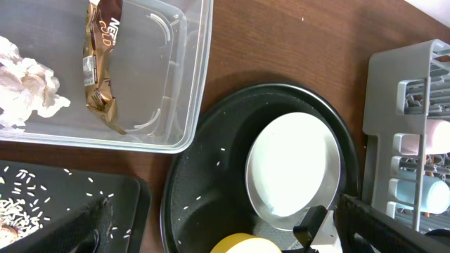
**Quick one: lateral offset from the jaws to the tissue located at (24, 81) (inches)? Use signs: + is left.**
7.2

**What is the projected distance from the fingertips to the tissue located at (24, 81) along the approach direction (inches)?**
5.2

**What's the gripper-frame vertical offset between the gripper's line and the tissue located at (24, 81) (inches)? Use signs: + is down.**
-0.7

